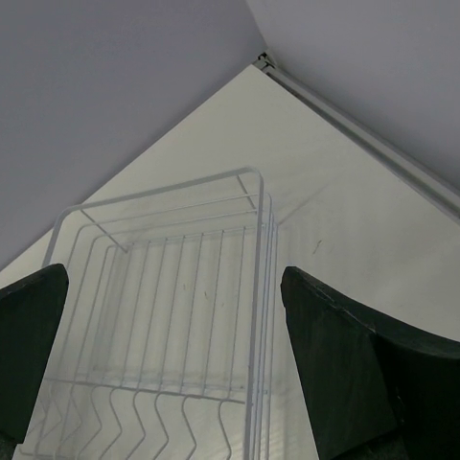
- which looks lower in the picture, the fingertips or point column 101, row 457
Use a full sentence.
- In the picture, point column 101, row 457 appears lower than the fingertips.
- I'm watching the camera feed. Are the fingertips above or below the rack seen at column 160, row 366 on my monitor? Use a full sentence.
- In the image, the fingertips are above the rack seen at column 160, row 366.
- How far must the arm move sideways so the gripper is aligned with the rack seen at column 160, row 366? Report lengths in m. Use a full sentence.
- The off-center distance of the rack seen at column 160, row 366 from the gripper centerline is 0.027 m left.
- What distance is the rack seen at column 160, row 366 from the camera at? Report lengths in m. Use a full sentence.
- The depth at the rack seen at column 160, row 366 is 0.467 m.
